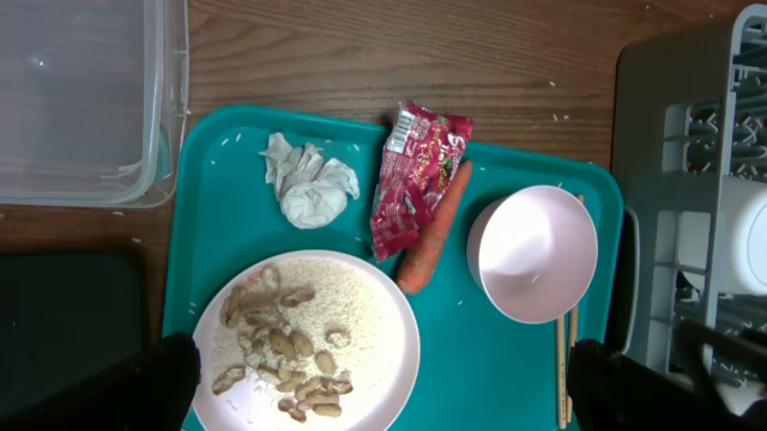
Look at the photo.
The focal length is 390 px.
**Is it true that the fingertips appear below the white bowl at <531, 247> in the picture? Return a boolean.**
True.

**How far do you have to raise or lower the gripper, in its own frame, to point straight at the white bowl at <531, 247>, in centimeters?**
The TCP, moving up or down in the gripper's frame to center on the white bowl at <531, 247>, needs to go 12.2 centimeters down.

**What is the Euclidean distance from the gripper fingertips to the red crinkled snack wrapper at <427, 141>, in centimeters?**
Looks like 24.4 centimeters.

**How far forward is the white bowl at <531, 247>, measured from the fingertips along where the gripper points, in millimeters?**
Still 258 millimeters.

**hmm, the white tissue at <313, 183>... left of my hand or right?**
left

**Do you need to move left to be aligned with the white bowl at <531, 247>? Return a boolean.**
False

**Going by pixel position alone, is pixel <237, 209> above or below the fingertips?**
In the image, pixel <237, 209> is above the fingertips.

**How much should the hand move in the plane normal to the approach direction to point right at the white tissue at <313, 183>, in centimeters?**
You'd move 5.4 centimeters to the left and 3.6 centimeters down.

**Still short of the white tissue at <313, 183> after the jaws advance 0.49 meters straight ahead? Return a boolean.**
False

